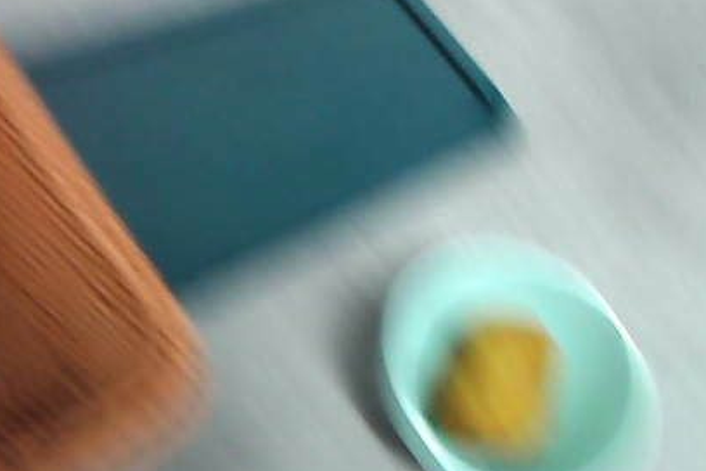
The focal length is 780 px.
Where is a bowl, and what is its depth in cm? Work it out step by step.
Pixel: (606, 430)
Endpoints: (412, 452), (615, 317)
Apparent size = sqrt((615 - 412)^2 + (452 - 317)^2) = 244 px
Physical size: about 11.6 cm
Depth = focal length * physical size / apparent size = 780 * 11.6 / 244 = 37.1 cm
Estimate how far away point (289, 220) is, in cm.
38.8
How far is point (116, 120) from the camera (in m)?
0.379
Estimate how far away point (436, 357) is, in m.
0.372
